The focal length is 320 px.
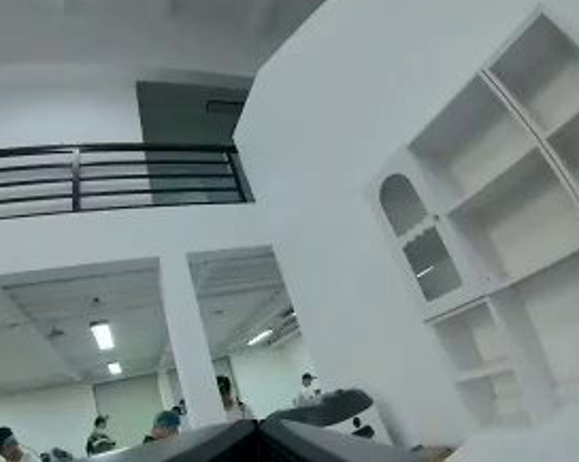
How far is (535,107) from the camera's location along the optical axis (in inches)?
39.56

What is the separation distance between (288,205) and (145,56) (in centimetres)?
272.2

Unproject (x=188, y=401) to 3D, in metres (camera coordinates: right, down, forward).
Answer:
(-0.642, 1.081, 1.814)

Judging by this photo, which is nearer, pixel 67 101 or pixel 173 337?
pixel 173 337

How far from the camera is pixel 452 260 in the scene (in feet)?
3.618

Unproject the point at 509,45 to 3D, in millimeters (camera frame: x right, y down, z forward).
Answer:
(702, -604, 869)

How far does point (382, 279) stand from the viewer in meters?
1.692

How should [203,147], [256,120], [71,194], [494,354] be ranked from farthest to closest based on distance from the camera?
[203,147]
[256,120]
[71,194]
[494,354]

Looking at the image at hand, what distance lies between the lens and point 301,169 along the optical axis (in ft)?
7.543

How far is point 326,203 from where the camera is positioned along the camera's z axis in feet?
6.799

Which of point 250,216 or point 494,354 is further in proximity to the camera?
point 250,216

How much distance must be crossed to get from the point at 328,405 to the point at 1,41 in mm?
4810

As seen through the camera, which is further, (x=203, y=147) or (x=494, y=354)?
(x=203, y=147)

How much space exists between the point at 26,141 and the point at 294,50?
2548mm

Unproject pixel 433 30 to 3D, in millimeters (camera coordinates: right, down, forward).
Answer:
(664, -931, 1333)

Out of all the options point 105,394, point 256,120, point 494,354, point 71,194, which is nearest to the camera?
point 494,354

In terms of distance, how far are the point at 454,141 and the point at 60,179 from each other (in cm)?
279.8

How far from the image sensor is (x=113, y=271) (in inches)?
87.28

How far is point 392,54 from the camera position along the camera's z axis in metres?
1.544

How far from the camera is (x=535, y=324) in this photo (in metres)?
1.033

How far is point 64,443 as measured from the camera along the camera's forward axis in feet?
13.976

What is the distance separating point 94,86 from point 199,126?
6.120ft

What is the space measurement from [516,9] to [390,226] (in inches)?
40.19
